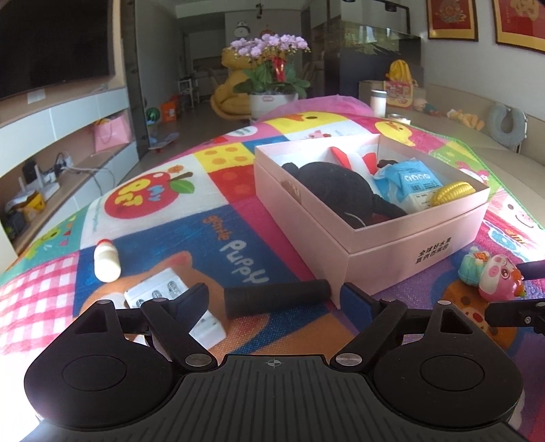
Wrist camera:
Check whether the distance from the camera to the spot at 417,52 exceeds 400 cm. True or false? False.
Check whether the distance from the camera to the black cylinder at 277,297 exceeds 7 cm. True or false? True.
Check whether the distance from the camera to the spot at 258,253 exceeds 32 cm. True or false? False.
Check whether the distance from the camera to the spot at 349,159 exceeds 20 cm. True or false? True.
